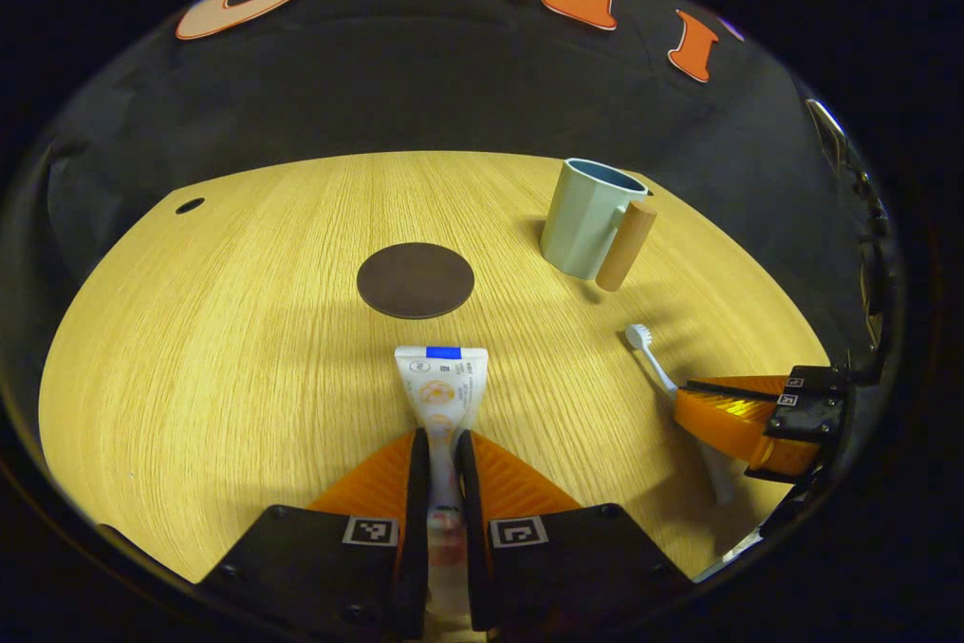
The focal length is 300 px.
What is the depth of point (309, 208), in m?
0.326
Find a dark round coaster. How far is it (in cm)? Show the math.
Position in the image: (415, 275)
Edge pixels: (357, 280), (473, 280)
Apparent size = 473 - 357 = 116 px
Physical size: about 9.5 cm
Depth = focal length * physical size / apparent size = 300 * 9.5 / 116 = 24.6 cm
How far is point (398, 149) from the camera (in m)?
0.497
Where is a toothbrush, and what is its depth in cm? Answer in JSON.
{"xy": [638, 332], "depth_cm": 19.4}
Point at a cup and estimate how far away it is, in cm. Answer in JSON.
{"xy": [600, 217], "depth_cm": 20.5}
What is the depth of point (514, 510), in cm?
7.3
